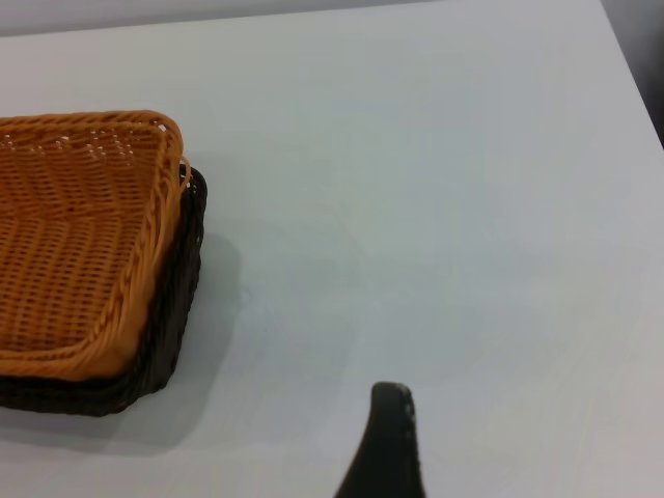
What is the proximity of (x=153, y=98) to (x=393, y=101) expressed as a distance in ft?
0.841

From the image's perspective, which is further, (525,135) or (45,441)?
(525,135)

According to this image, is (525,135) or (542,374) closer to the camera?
(542,374)

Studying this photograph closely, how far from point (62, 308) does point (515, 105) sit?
459 mm

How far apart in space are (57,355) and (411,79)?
1.499 ft

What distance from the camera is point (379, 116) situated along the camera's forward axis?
640 mm

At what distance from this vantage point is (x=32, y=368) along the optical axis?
1.211 feet

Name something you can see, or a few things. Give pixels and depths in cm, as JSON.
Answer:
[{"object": "stacked baskets", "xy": [157, 352], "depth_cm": 42.0}]

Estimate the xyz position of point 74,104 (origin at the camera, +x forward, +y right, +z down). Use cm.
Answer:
(68.4, -27.1, -16.2)

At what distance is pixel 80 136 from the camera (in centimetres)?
46.9

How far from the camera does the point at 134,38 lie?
73.4 centimetres

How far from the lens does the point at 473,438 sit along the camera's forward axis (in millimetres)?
461

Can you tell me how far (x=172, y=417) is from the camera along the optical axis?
488mm

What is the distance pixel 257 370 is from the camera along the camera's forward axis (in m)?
0.502

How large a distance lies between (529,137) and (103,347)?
43.9 centimetres

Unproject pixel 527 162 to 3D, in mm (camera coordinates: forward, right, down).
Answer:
(594, 188, -86)

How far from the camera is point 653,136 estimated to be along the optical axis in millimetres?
599

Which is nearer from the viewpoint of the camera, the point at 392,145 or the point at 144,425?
the point at 144,425
